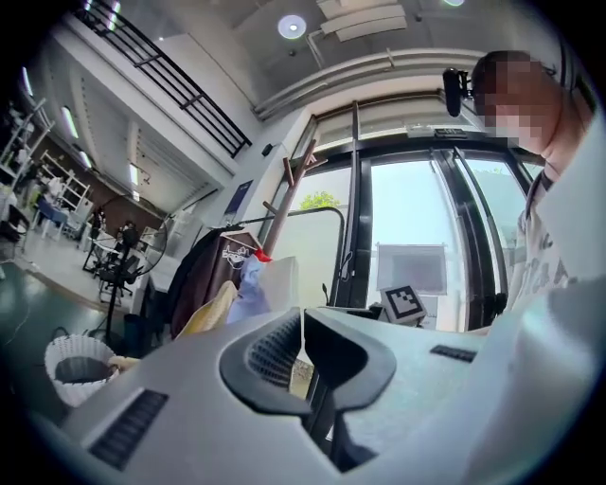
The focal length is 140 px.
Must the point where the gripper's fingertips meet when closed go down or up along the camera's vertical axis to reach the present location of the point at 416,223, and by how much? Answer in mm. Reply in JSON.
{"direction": "up", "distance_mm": 169}

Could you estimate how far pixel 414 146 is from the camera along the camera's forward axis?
1.021m

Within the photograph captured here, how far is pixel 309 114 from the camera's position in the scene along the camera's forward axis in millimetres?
2419

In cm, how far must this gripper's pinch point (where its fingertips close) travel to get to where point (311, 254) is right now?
92.1

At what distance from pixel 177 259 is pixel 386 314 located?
2.345m

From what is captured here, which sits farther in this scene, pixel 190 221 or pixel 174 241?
pixel 190 221

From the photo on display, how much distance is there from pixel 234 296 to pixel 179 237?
2.095 meters

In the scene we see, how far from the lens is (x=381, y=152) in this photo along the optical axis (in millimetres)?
1218

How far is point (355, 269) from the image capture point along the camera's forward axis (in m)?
0.892

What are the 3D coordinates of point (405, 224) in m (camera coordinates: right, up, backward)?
(0.731, 0.110, -0.862)

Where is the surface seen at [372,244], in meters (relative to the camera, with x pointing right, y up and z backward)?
(0.495, -0.034, -0.920)

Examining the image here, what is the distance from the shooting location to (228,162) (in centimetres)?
207.6

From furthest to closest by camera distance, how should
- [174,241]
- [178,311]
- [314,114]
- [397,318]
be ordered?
1. [314,114]
2. [174,241]
3. [178,311]
4. [397,318]

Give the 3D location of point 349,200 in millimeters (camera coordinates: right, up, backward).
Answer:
(390, 311, -1074)

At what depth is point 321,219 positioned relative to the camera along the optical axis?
1106 millimetres

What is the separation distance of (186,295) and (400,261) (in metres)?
1.268

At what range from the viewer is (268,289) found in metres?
0.313

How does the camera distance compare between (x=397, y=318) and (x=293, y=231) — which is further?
(x=293, y=231)

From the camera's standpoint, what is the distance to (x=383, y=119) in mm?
1681

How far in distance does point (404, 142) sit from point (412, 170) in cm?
35.0

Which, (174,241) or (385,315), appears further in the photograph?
(174,241)

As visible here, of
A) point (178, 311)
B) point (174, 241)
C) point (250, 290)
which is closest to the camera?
point (250, 290)

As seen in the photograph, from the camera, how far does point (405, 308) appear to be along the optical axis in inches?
7.53

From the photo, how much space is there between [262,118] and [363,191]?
360.9cm

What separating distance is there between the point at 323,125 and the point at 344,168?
6.453ft

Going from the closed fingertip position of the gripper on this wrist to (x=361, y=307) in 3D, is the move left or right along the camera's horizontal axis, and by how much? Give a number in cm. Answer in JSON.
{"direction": "right", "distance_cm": 35.6}

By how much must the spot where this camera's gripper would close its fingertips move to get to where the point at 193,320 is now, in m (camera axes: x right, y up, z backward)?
(-0.241, -0.124, -0.137)
